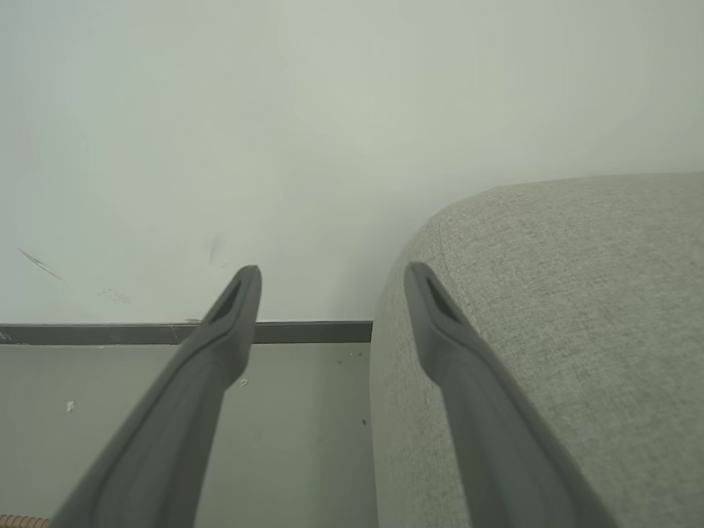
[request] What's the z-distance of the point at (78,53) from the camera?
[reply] 283mm, roughly.
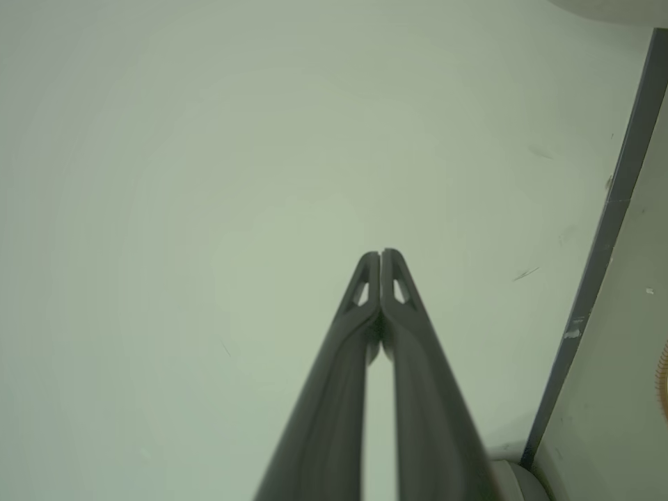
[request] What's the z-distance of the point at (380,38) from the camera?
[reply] 422mm, roughly.
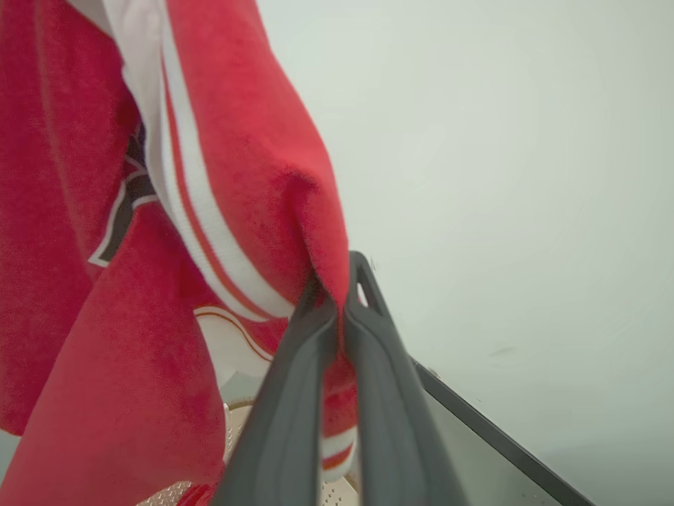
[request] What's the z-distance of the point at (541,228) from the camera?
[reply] 440mm, roughly.
